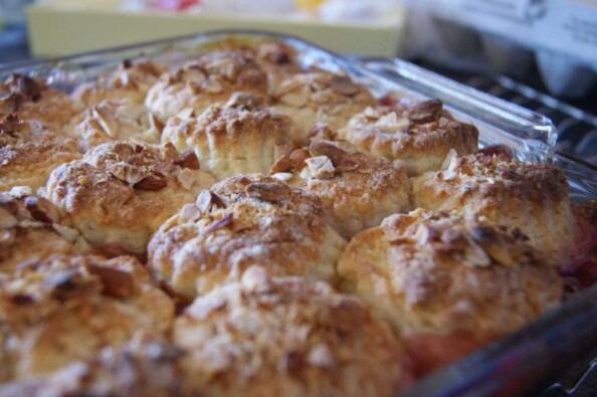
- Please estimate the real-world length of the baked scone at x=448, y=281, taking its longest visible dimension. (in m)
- About 0.064 metres.
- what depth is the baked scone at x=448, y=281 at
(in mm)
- About 270 millimetres.
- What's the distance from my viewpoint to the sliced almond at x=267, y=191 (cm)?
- About 30.8 centimetres.
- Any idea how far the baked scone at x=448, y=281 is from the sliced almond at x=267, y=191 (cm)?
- About 7.0 centimetres.
